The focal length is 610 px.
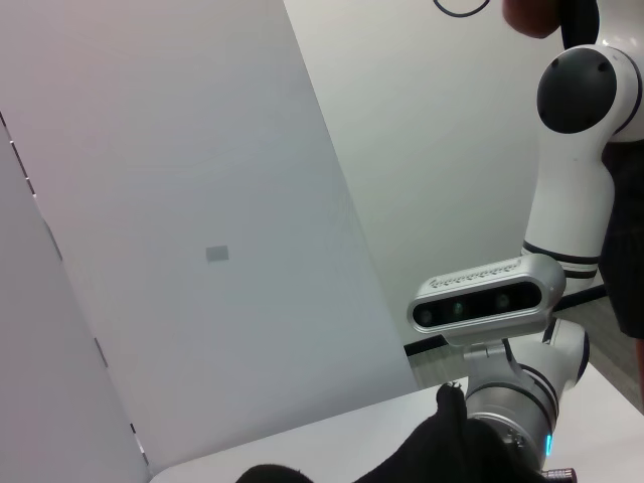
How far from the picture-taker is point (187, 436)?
0.89m

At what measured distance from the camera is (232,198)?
2.729ft

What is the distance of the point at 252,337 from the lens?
2.841ft

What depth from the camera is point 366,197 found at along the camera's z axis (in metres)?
2.24

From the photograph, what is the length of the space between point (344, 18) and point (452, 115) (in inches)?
19.76

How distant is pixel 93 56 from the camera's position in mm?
799

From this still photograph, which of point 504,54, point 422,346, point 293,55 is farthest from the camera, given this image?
point 422,346

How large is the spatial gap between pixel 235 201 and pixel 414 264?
1549 mm

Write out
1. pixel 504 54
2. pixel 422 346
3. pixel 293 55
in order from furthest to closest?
pixel 422 346
pixel 504 54
pixel 293 55

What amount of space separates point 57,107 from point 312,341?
46.3cm

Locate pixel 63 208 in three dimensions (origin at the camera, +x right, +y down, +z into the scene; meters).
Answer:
(-0.340, -0.048, 0.835)

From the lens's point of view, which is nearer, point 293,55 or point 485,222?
point 293,55

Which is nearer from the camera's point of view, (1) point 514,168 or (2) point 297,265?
(2) point 297,265

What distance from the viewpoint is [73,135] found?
81.7cm

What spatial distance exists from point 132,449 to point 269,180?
16.76 inches

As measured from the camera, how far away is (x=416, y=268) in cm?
230.4

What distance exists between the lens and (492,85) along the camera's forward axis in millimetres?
2160

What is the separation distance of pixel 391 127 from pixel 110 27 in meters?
1.50

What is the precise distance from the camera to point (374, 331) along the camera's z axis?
86.3 centimetres

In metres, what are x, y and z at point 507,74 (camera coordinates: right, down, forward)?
(0.670, -0.592, 2.153)

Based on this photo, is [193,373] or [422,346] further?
[422,346]

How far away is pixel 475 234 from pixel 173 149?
5.436ft

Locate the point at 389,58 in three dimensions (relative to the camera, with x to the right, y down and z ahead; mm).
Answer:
(258, -644, 2133)
